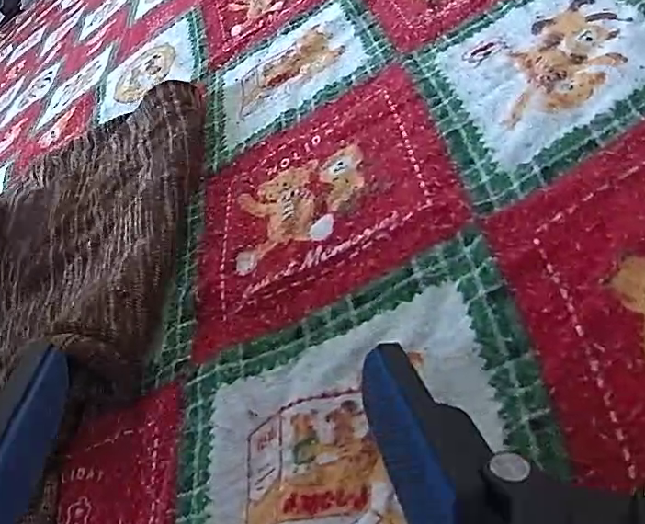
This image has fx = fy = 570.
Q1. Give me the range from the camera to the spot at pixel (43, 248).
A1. Estimated at 23.9 cm.

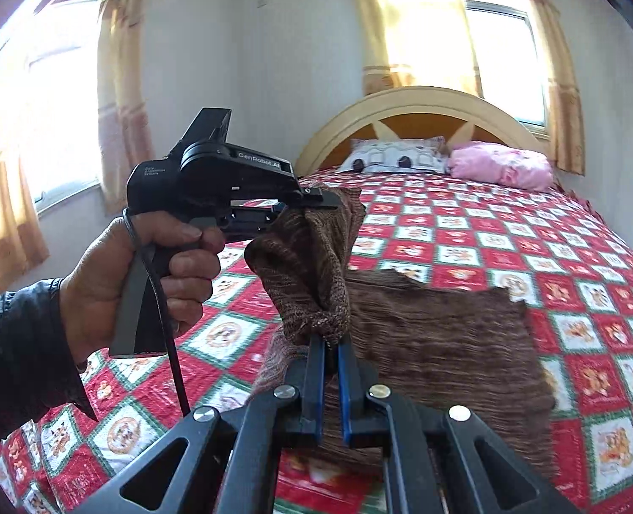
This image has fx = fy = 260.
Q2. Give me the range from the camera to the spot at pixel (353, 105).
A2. Estimated at 153.8 cm.

